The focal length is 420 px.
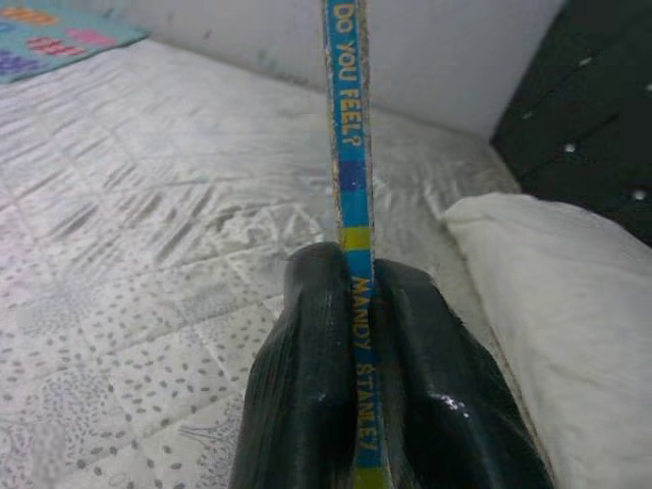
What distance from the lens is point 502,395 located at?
63 millimetres

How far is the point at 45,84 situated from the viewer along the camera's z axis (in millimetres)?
846

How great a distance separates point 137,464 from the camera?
338 millimetres

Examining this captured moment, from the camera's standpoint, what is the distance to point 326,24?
8.0 cm

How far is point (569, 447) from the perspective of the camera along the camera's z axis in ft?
1.319

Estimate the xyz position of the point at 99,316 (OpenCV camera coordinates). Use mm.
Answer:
(-247, 75, 438)

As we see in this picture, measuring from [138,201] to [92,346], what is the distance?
27.4 cm

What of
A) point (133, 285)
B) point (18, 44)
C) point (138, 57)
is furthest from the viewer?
point (138, 57)

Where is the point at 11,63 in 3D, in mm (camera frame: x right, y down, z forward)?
(-679, -387, 875)

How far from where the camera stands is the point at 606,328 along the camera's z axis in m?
0.462

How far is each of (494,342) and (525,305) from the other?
90mm

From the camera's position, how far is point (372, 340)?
86 millimetres

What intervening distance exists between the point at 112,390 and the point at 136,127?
23.01 inches

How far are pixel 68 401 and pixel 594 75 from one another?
1.185m

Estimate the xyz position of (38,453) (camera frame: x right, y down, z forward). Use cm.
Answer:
(-23.1, 16.3, 32.5)

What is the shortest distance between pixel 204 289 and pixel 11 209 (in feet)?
0.906

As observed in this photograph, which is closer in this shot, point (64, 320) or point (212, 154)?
point (64, 320)

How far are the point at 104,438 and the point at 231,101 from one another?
90.1 centimetres

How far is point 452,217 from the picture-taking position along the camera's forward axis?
803mm

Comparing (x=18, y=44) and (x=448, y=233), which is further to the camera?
(x=18, y=44)

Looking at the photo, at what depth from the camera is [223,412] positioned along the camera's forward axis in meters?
0.394

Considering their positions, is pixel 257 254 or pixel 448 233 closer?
pixel 257 254

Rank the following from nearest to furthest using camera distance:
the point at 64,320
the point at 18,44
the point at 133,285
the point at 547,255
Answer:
1. the point at 64,320
2. the point at 133,285
3. the point at 547,255
4. the point at 18,44
